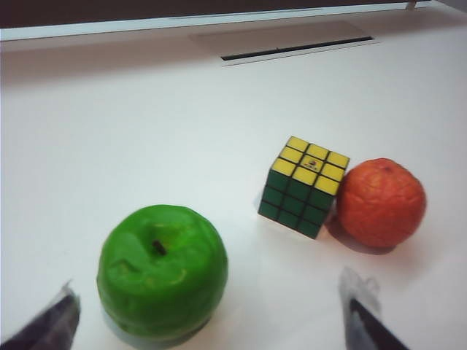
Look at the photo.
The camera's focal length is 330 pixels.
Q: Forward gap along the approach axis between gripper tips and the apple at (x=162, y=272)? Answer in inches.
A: 2.6 in or so.
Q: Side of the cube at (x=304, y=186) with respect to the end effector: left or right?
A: I'd say right.
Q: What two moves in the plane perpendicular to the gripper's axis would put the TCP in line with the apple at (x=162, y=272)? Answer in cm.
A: The sideways and vertical offset from the gripper's axis to the apple at (x=162, y=272) is 3.3 cm to the left and 5.3 cm down.
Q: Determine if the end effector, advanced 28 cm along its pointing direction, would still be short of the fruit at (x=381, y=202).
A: No
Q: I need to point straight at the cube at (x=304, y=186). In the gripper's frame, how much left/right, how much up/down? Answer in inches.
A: The alignment correction needed for the cube at (x=304, y=186) in the tool frame is 2.4 in to the right and 2.2 in down.
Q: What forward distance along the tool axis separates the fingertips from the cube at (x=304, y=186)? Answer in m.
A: About 0.164 m along the axis.
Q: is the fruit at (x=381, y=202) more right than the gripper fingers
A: Yes
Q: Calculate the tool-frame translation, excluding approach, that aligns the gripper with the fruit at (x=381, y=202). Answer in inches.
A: Go 4.6 in to the right and 2.5 in down.
